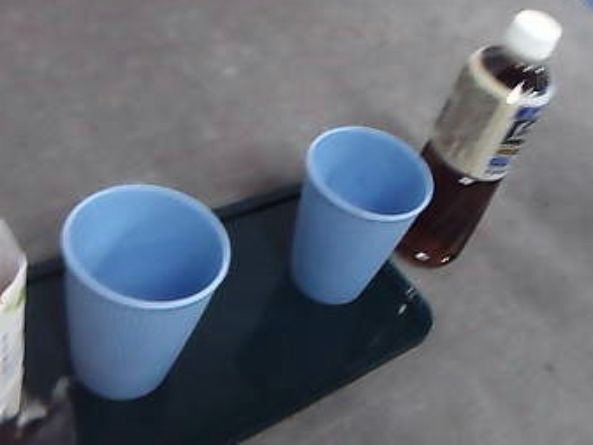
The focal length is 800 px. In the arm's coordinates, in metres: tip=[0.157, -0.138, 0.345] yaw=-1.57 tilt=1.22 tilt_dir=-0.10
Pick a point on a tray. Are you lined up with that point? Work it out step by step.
Tray: pixel (268, 352)
Going straight down, the gripper lands: below the image
Error right in the image ≈ 0.023 m
Error up in the image ≈ 0.270 m
Image right, in the arm's axes = (cos(yaw), sin(yaw)) = (cos(-1.57), sin(-1.57)) = (0.001, -1.000)
Image up, in the arm's axes = (-sin(yaw), cos(yaw)) = (1.000, 0.001)
Move = error right × image right + error up × image up = 0.023 × (0.001, -1.000) + 0.270 × (1.000, 0.001) = (0.270, -0.023) m
Target = tip + move = (0.157, -0.138) + (0.270, -0.023) = (0.427, -0.161) m
Distance to move = √(0.270² + (-0.023)²) = 0.271 m
Lined up (within 0.02 m)? 0.271 ≥ 0.02, so no
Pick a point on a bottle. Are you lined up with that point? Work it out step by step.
Bottle: pixel (502, 88)
Going straight down, the gripper lands: below the image
Error right in the image ≈ 0.133 m
Error up in the image ≈ 0.374 m
Image right, in the arm's axes = (cos(yaw), sin(yaw)) = (cos(-1.57), sin(-1.57)) = (0.001, -1.000)
Image up, in the arm's axes = (-sin(yaw), cos(yaw)) = (1.000, 0.001)
Move = error right × image right + error up × image up = 0.133 × (0.001, -1.000) + 0.374 × (1.000, 0.001) = (0.374, -0.133) m
Target = tip + move = (0.157, -0.138) + (0.374, -0.133) = (0.531, -0.271) m
Distance to move = √(0.374² + (-0.133)²) = 0.397 m
Lined up (within 0.02 m)? 0.397 ≥ 0.02, so no
